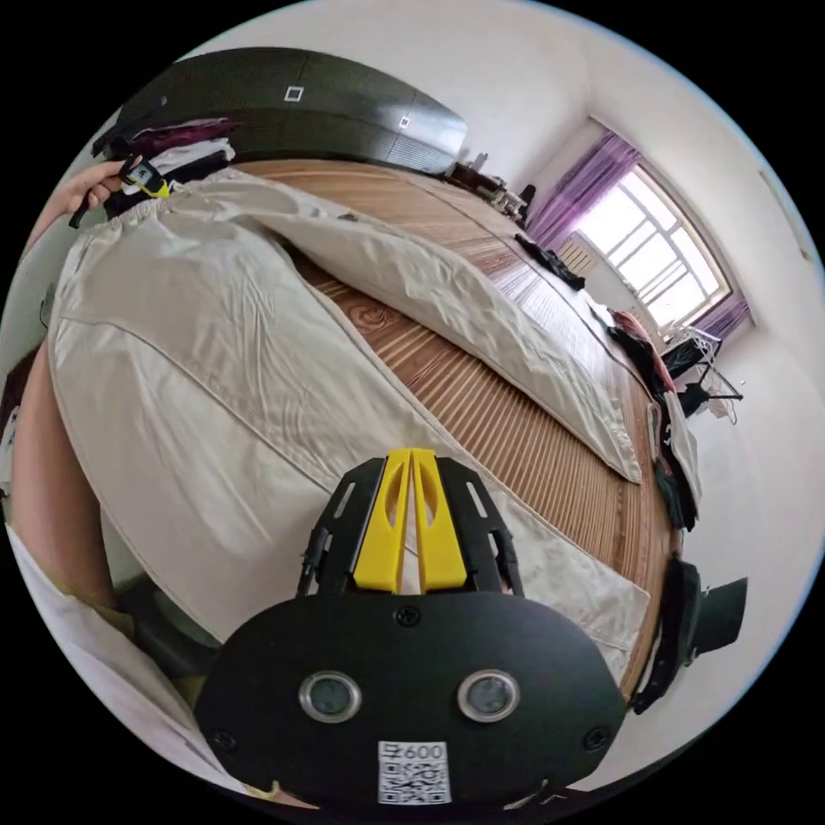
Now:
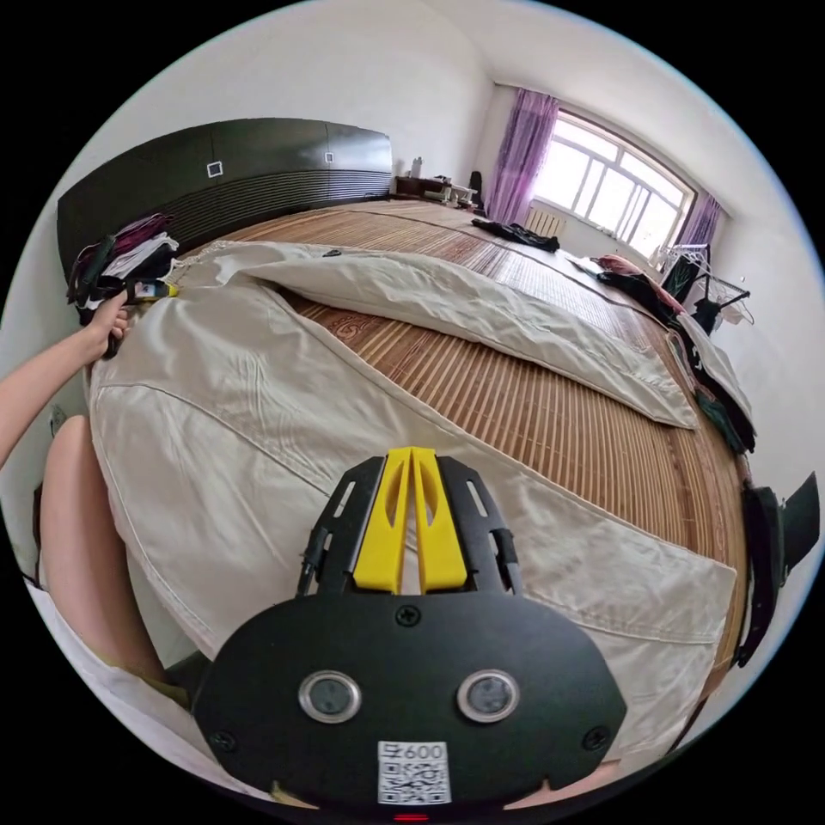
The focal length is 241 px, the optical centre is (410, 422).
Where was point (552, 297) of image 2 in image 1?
[566, 338]
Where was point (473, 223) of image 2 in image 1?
[516, 238]
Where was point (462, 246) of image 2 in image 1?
[502, 259]
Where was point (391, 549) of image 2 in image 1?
on the gripper
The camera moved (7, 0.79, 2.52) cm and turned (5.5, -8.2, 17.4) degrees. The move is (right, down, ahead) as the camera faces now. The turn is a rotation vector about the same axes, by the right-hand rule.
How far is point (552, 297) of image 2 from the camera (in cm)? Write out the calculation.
In image 1: (566, 338)
Lens distortion: too large to triangulate
Depth by eye ≈ 54.9 cm
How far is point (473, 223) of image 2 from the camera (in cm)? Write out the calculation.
In image 1: (516, 238)
Lens distortion: too large to triangulate
Depth by eye ≈ 102.3 cm
